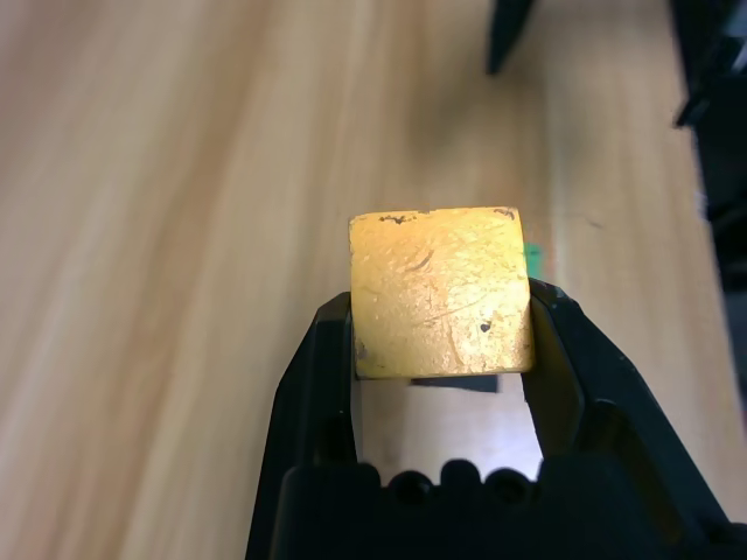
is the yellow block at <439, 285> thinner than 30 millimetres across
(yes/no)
no
